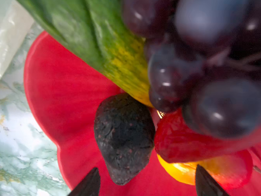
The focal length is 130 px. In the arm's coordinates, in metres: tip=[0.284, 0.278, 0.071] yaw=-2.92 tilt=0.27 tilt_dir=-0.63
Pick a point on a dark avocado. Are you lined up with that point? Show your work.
Dark avocado: pixel (123, 135)
Where the gripper would land: (147, 165)
Error right in the image: about -0.017 m
Error up in the image: about 0.026 m
Image right, in the arm's axes = (cos(yaw), sin(yaw)) = (cos(-2.92), sin(-2.92)) = (-0.976, -0.220)
Image up, in the arm's axes = (-sin(yaw), cos(yaw)) = (0.220, -0.976)
Move = error right * image right + error up * image up = -0.017 * (-0.976, -0.220) + 0.026 * (0.220, -0.976) = (0.022, -0.022) m
Target = tip + move = (0.284, 0.278) + (0.022, -0.022) = (0.306, 0.256) m
Distance to move = sqrt(0.022^2 + (-0.022)^2) = 0.031 m
Lined up (within 0.02 m)? 0.031 >= 0.02, so no
